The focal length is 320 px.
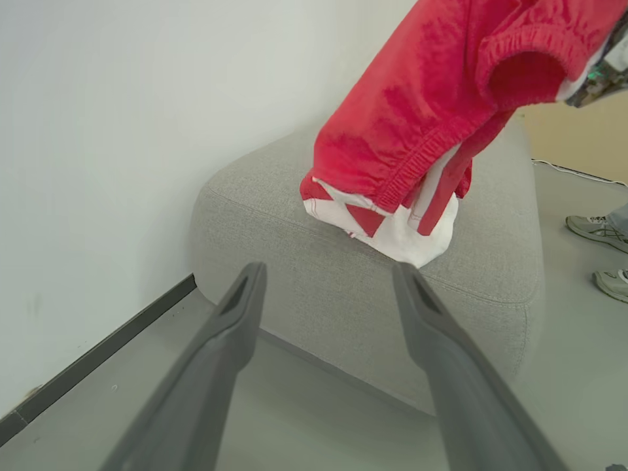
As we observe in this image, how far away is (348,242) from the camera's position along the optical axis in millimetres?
407

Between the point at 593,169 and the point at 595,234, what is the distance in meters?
0.575

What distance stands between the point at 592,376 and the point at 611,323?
0.684 ft

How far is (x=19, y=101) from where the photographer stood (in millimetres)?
349

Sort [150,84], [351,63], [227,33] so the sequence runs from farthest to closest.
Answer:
[351,63] > [227,33] > [150,84]

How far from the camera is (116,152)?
18.54 inches

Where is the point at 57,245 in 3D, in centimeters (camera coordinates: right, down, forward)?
(-35.3, 1.4, 45.1)

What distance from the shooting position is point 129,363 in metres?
0.591

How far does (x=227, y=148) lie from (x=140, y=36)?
26.3 centimetres

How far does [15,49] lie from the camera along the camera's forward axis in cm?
32.7

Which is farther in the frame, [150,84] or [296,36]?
[296,36]

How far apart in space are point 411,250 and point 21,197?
473mm

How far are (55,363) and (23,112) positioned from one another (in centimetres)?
38.4

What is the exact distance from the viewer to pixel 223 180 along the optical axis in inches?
19.82

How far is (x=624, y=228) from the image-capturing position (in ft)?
3.067

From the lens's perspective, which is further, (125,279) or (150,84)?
(125,279)

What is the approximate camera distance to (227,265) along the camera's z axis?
0.501 meters

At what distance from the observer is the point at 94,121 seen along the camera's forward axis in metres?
0.427

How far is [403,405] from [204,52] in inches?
27.37

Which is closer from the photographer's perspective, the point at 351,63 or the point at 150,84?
the point at 150,84

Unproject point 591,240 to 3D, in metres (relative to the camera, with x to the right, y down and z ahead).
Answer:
(0.959, 0.018, 1.021)

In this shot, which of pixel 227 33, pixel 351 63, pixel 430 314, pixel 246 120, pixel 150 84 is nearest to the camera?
pixel 430 314

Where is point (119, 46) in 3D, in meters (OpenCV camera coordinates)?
(-0.254, -0.247, 0.414)
